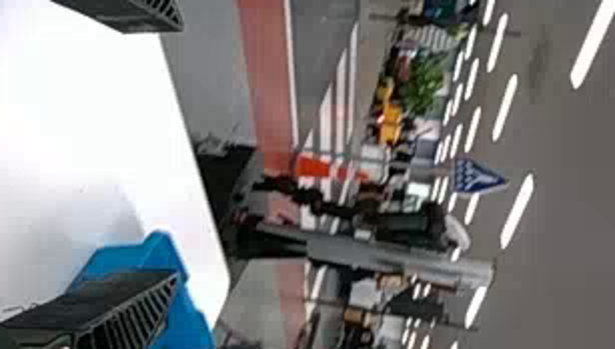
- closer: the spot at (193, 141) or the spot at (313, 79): The spot at (193, 141).
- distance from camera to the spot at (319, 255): 7 feet.
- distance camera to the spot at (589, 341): 11 feet.
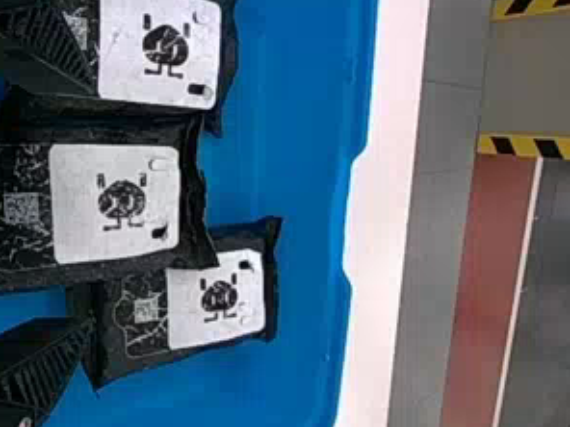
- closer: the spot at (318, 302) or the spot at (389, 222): The spot at (318, 302).
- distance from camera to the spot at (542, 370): 12 feet.
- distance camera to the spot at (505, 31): 7 feet.
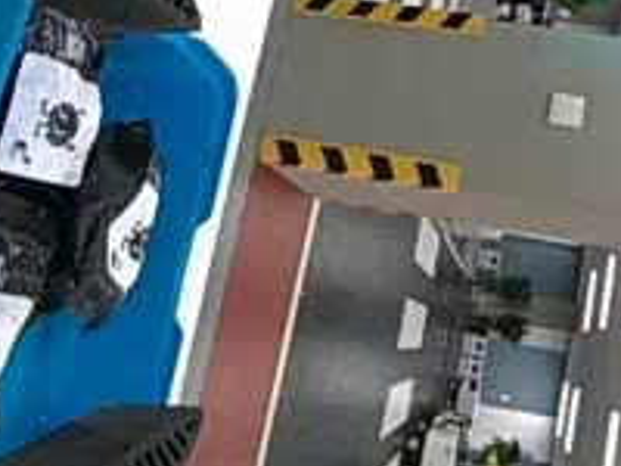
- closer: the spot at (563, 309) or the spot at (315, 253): The spot at (315, 253).
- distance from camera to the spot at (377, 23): 9 feet.
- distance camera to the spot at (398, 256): 20 feet.
